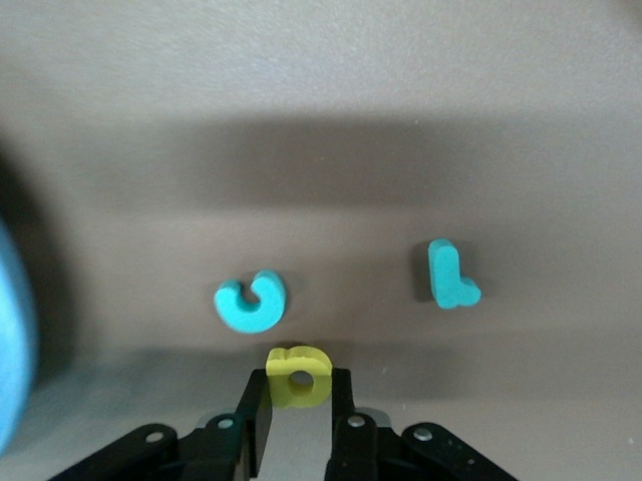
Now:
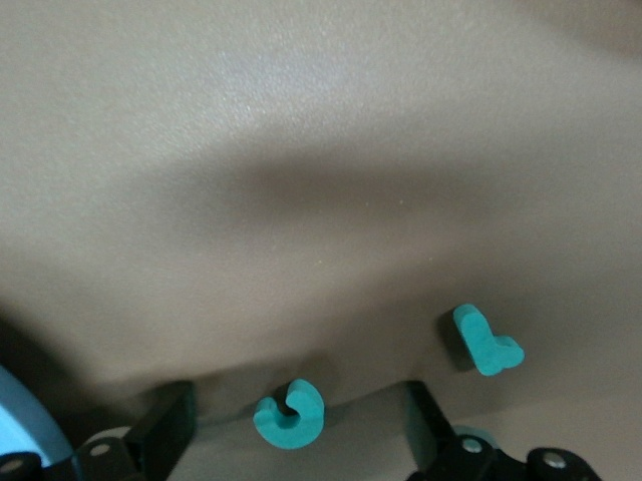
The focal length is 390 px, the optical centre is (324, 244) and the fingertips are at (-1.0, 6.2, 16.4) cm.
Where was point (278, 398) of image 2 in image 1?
[243, 282]
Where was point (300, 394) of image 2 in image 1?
[266, 283]
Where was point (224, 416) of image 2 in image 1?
[185, 289]
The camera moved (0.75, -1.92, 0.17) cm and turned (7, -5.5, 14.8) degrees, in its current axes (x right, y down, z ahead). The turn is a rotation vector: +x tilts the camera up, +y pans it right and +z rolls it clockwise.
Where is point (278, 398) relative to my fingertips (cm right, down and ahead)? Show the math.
Match in image 1: (243, 282)
Lens distortion: small
With the camera's turn undone = (243, 282) rotated by (-7, 5.5, -14.8) degrees = (298, 345)
Shift in y = 345 - 398 = -53 px
Pixels from centre = 345 - 244 = 101 px
Depth = (focal length · move down - pixels from centre · move ahead) / shift = (390 · (-1.92) - 101 · 0.17) / (-53) = (-748.8 - 17.17) / (-53) = -765.97 / (-53) = 14.5 cm
Right of the camera = (x - centre x) · depth / focal length = (278 - 324) · 14.5 / 390 = -1.7 cm
Down from the camera = (y - centre y) · depth / focal length = (398 - 244) · 14.5 / 390 = 5.7 cm
From the fingertips = (right, down, depth) - fingertips = (-1.7, 5.7, 14.5) - (-1.0, 6.2, 16.4) = (-0.7, -0.5, -1.9) cm
Between the fingers? yes
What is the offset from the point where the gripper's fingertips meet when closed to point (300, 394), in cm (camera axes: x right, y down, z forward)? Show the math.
Match in image 1: (266, 283)
Lens distortion: small
With the camera's turn undone = (266, 283) rotated by (-7, 5.5, -14.8) degrees = (321, 340)
Shift in y = 340 - 394 = -54 px
Pixels from centre = 340 - 244 = 96 px
Depth = (focal length · move down - pixels from centre · move ahead) / shift = (390 · (-1.92) - 96 · 0.17) / (-54) = (-748.8 - 16.32) / (-54) = -765.12 / (-54) = 14.2 cm
Right of the camera = (x - centre x) · depth / focal length = (300 - 324) · 14.2 / 390 = -0.9 cm
Down from the camera = (y - centre y) · depth / focal length = (394 - 244) · 14.2 / 390 = 5.5 cm
From the fingertips = (right, down, depth) - fingertips = (-0.9, 5.5, 14.2) - (-1.0, 6.2, 16.4) = (0.1, -0.7, -2.2) cm
Between the fingers? yes
